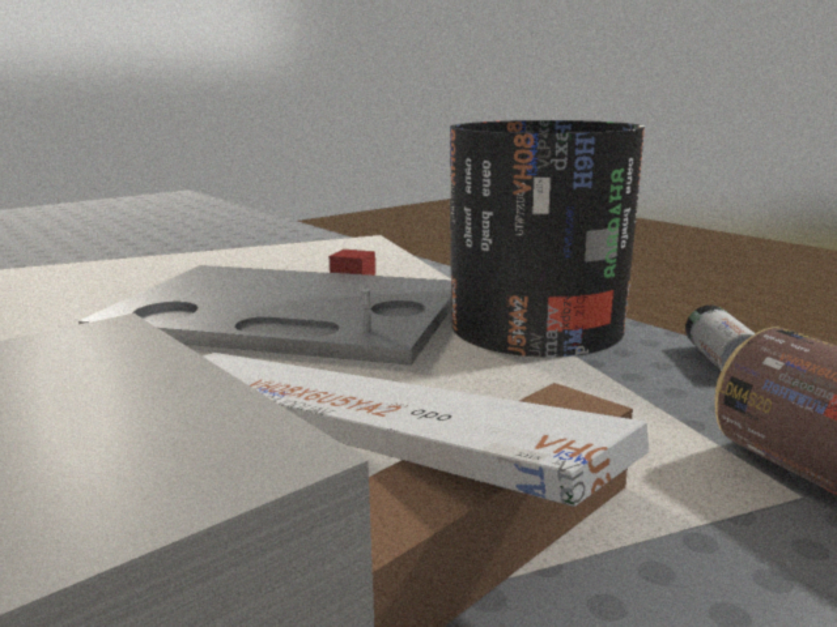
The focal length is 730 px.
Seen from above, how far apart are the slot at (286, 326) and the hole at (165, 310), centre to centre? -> 92 mm
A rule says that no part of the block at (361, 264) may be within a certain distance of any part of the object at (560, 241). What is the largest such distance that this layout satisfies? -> 105 mm
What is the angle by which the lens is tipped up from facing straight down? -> 72 deg
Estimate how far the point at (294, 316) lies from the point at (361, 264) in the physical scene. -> 116 mm
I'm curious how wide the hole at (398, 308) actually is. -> 36 mm
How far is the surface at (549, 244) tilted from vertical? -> 1 deg
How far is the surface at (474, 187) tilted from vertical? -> 0 deg
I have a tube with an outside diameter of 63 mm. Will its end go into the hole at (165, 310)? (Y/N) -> N
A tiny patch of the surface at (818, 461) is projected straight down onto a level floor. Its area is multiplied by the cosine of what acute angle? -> 75 deg
